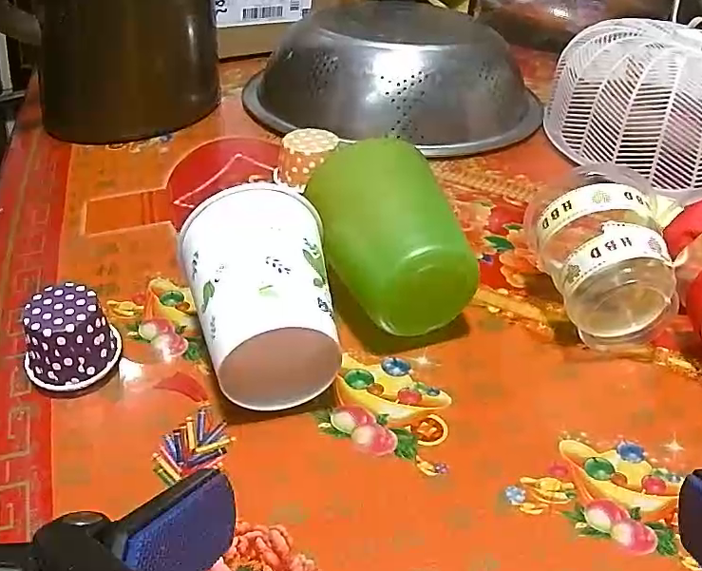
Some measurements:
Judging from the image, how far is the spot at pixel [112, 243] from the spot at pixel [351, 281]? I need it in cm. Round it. 17 cm
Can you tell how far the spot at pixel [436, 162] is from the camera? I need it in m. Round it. 0.50 m from the camera.
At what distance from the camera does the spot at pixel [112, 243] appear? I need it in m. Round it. The spot at pixel [112, 243] sits about 0.40 m away.
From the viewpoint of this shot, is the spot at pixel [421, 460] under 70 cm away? yep
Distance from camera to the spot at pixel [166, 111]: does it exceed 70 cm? nope
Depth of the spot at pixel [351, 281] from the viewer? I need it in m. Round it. 0.32 m or so.
